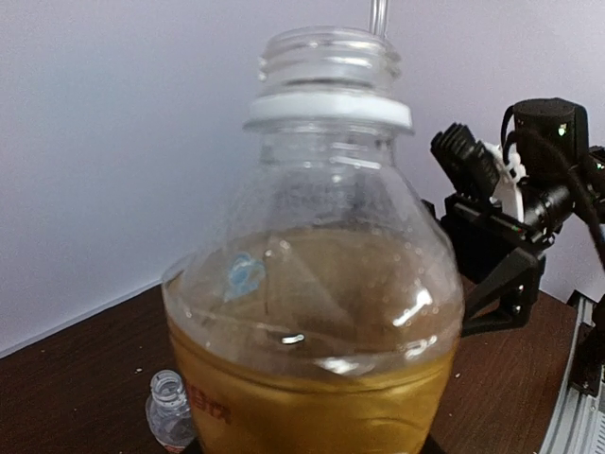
Please report the distance between the lens and point [444, 81]. Answer in cm. Digits only. -> 68.8
Please report the distance between the lens and point [515, 150]. Answer in cm. Digits only. -> 22.9
Please report the distance between the lens and point [81, 264]. Answer in cm. Digits only. -> 48.3
Please report the distance between the lens and point [246, 82]. Answer in cm. Digits only. -> 58.7
